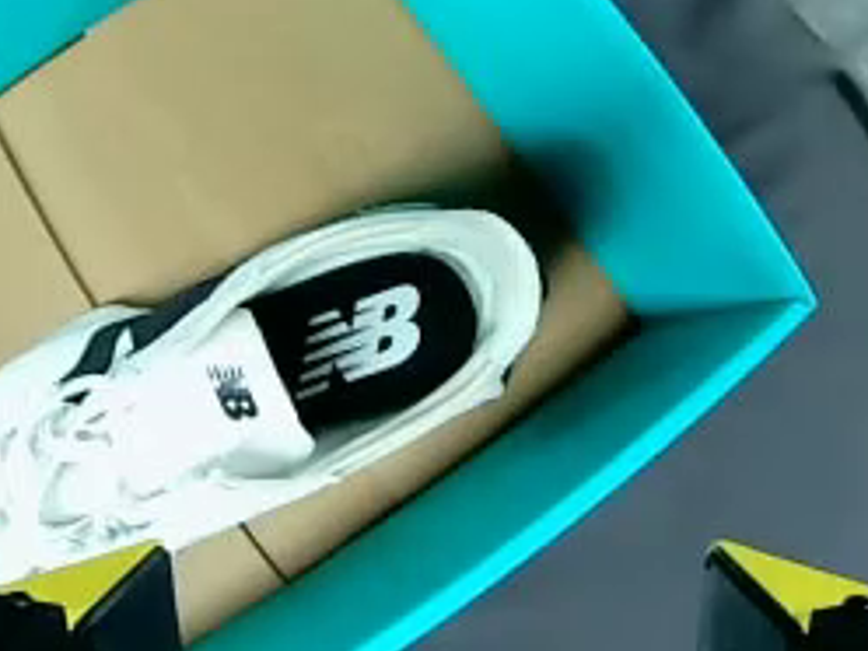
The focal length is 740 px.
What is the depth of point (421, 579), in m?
0.220
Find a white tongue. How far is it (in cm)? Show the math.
Location: (215, 404)
Endpoints: (171, 354), (227, 471)
Span in pixels = sqrt((227 - 171)**2 + (471 - 354)**2) = 130 px
True span ~ 4.3 cm
Distance from the camera = focal length * true span / span in pixels = 740 * 4.3 / 130 = 24.5 cm
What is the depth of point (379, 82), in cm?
35.0
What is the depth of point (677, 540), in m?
0.353
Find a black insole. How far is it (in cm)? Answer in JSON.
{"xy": [369, 334], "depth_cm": 29.1}
